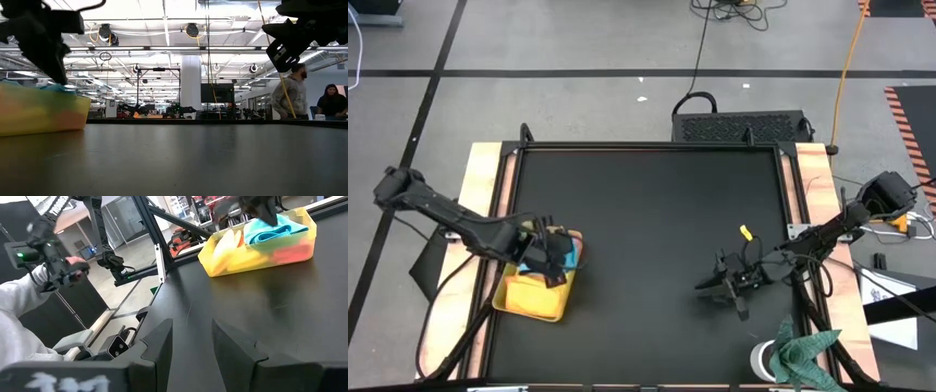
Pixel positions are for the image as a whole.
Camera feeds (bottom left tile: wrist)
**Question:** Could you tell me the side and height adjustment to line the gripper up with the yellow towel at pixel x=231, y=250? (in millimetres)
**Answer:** 122 mm right; 9 mm up

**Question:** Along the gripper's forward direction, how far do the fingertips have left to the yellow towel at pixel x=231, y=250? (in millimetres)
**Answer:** 326 mm

